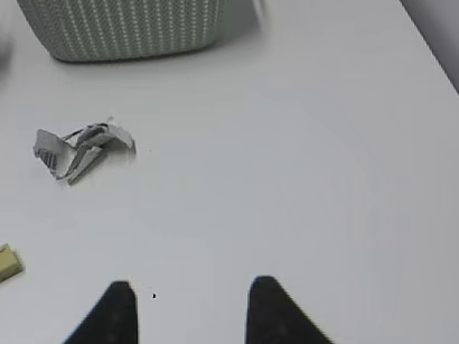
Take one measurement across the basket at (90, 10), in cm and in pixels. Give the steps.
True size ~ 17.5 cm
Opposite edges: (22, 11), (223, 11)
Apparent size = 223 - 22 = 201 px
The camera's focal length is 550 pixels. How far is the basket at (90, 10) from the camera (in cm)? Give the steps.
Depth = focal length * true size / apparent size = 550 * 17.5 / 201 = 47.9 cm
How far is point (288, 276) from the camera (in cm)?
37.8
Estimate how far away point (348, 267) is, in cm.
38.0
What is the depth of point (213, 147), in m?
0.452
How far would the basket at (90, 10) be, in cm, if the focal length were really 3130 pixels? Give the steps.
Depth = focal length * true size / apparent size = 3130 * 17.5 / 201 = 272.5 cm
